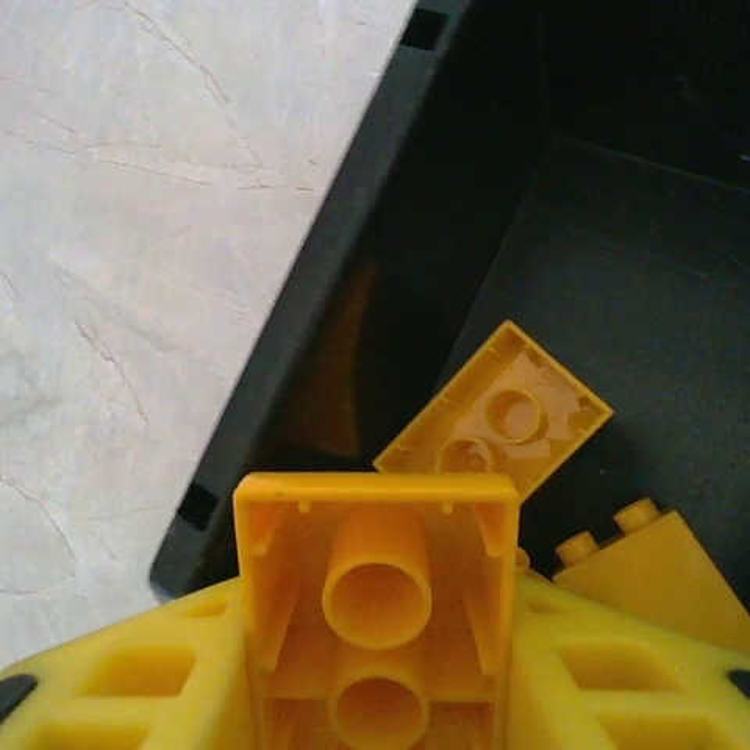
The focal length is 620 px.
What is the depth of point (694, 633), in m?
0.121
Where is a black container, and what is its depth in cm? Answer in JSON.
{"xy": [633, 178], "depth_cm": 15.9}
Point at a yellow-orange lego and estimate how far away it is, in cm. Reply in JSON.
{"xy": [511, 414], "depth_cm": 14.3}
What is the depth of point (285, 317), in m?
0.105
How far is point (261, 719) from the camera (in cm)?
7.6
